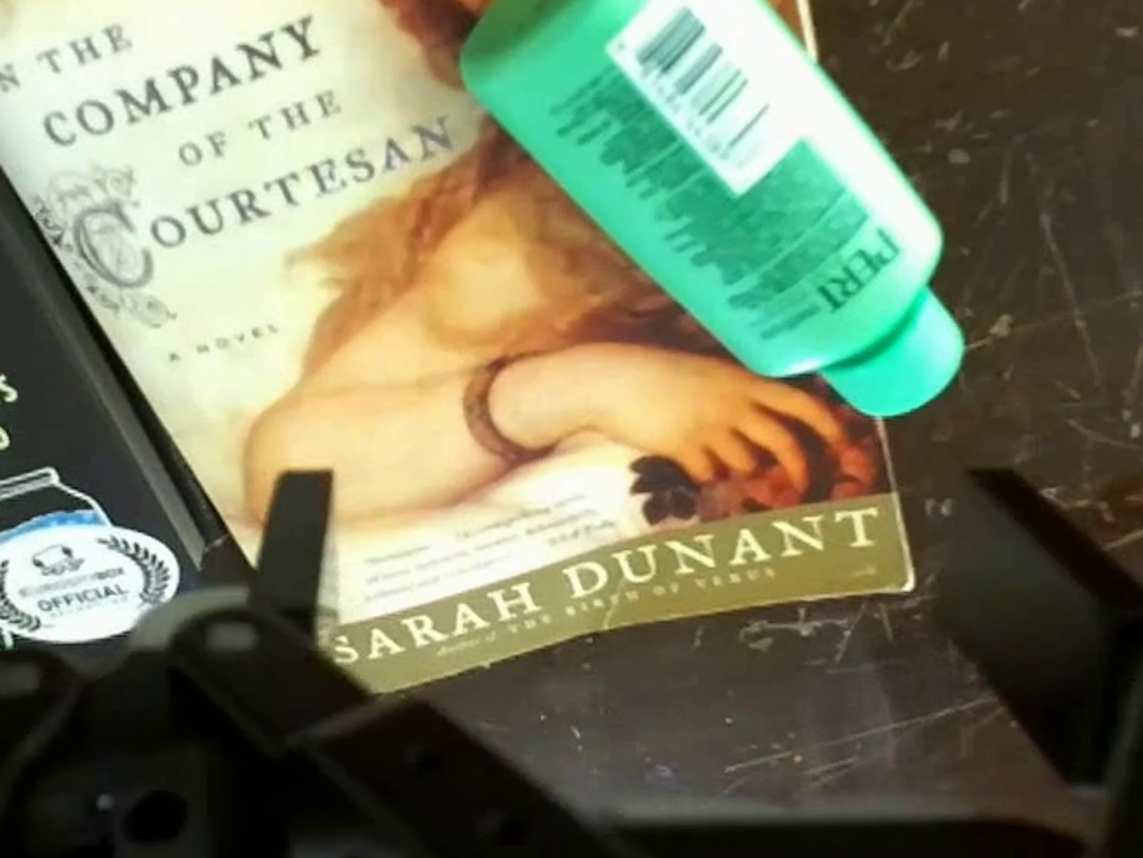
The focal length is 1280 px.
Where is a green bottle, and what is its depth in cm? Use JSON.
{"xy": [637, 65], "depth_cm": 17.2}
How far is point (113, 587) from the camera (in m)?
0.264
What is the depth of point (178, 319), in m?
0.232
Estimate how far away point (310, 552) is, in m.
0.136
